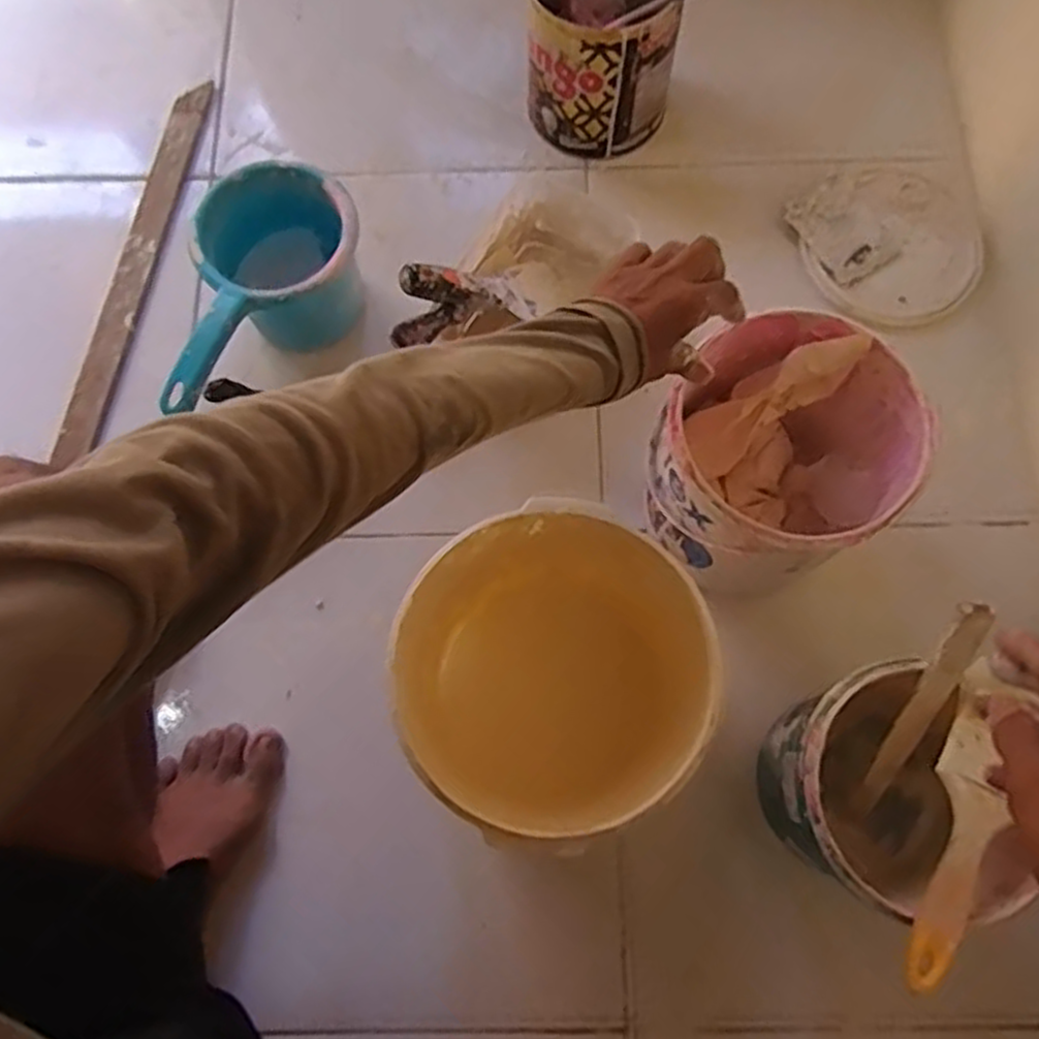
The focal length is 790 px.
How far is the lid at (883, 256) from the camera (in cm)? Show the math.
Edges: (796, 245), (982, 245)
Actual span ~ 19.0 cm
Apparent span = 982 - 796 = 186 px
Depth = focal length * actual span / apparent span = 790 * 19.0 / 186 = 80.7 cm
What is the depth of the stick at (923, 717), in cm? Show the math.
Edges: (984, 604), (863, 814)
Actual span ~ 16.8 cm
Apparent span = sqrt((984 - 863)**2 + (814 - 604)**2) = 242 px
Depth = focal length * actual span / apparent span = 790 * 16.8 / 242 = 54.8 cm
